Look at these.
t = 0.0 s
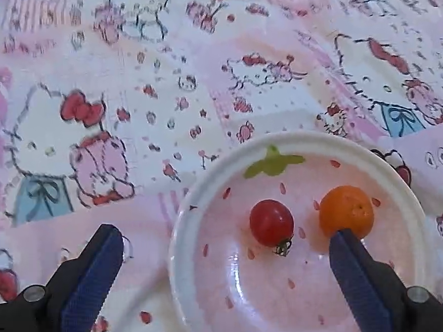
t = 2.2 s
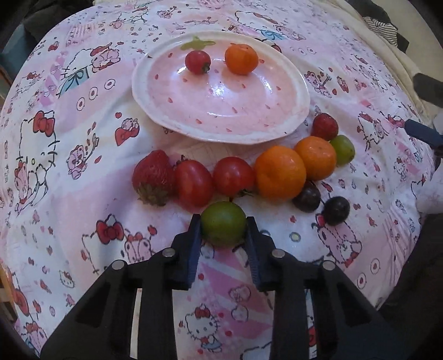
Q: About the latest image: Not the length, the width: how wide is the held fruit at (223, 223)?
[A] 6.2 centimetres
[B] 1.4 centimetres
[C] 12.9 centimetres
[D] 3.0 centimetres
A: D
